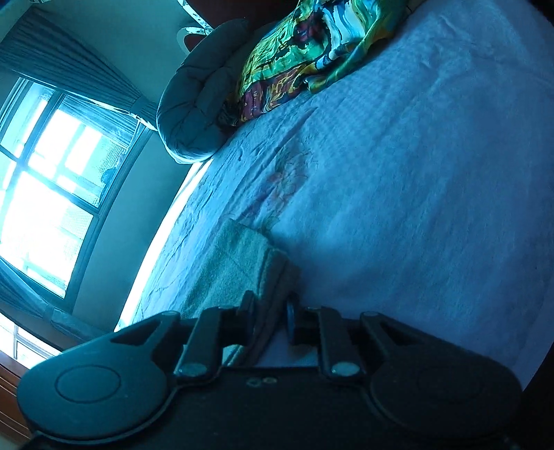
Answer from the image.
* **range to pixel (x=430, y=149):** 11.0 centimeters
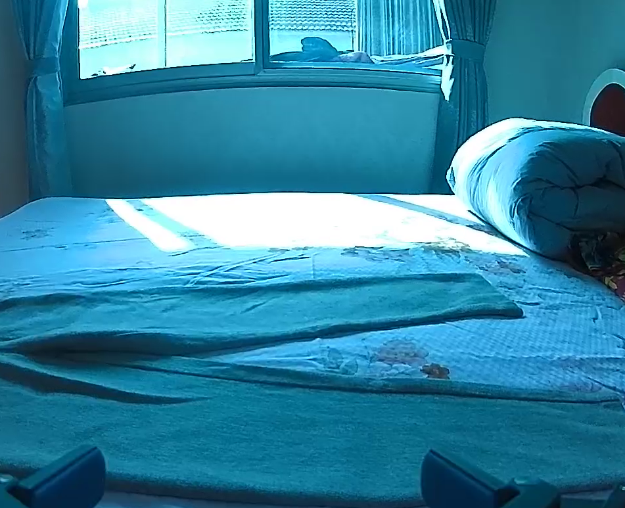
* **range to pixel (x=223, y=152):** 190.9 centimeters
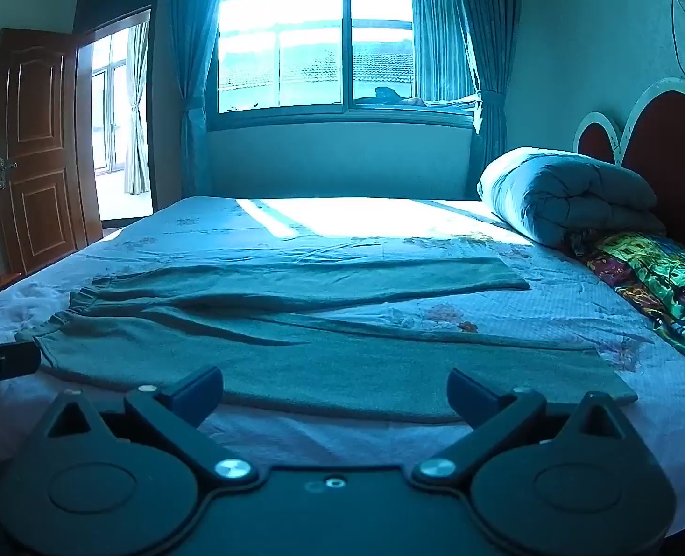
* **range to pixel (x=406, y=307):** 52.8 centimeters
